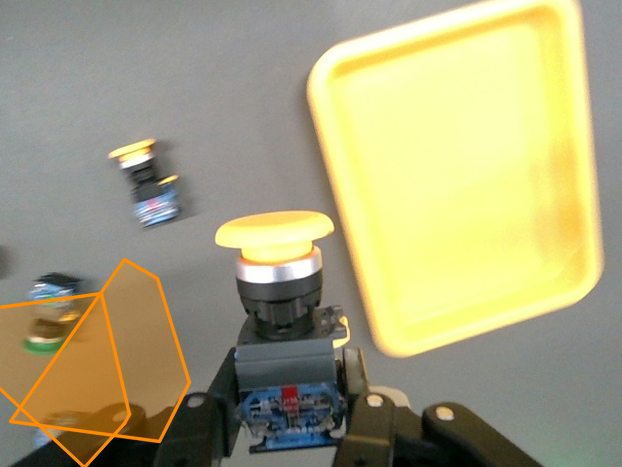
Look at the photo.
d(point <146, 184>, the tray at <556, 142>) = 429 mm
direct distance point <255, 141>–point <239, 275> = 295 mm
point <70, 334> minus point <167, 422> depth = 326 mm
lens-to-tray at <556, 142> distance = 424 mm
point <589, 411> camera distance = 536 mm
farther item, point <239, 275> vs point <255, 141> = point <255, 141>
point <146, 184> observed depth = 384 mm
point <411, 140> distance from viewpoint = 414 mm
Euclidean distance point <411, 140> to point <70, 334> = 429 mm
